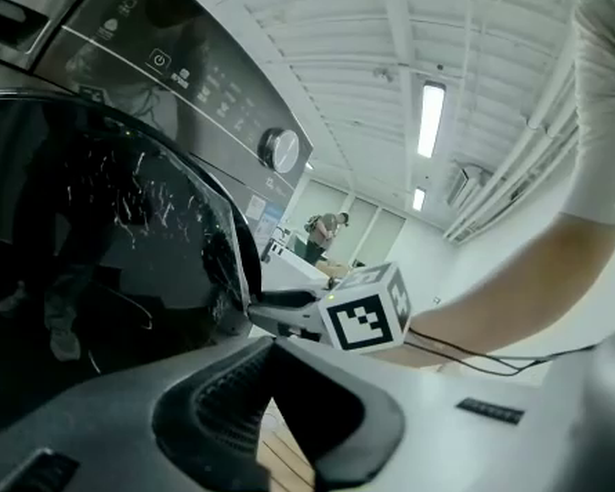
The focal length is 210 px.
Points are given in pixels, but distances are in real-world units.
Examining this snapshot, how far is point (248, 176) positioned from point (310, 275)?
207.2cm

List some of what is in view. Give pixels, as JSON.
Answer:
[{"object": "door glass", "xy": [31, 246]}]

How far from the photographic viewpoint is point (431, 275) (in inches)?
187.83

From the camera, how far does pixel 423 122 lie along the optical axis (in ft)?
6.075

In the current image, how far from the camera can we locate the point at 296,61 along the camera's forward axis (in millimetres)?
2176

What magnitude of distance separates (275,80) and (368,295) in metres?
3.740

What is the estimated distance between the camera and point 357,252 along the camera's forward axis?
5321 mm

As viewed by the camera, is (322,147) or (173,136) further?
(322,147)

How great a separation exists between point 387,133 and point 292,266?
8.233 ft

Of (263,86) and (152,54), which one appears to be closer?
(152,54)

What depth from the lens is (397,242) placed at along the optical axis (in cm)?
509.0

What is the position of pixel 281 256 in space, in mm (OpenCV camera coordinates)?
(-294, 119, 2341)

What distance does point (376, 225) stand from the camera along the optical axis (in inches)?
207.13

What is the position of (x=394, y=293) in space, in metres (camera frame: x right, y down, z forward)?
(0.083, 0.045, 0.195)

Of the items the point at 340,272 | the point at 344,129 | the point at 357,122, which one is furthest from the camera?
the point at 340,272

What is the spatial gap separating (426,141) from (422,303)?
12.646ft

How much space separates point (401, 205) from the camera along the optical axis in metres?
4.985

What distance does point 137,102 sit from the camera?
0.114 meters
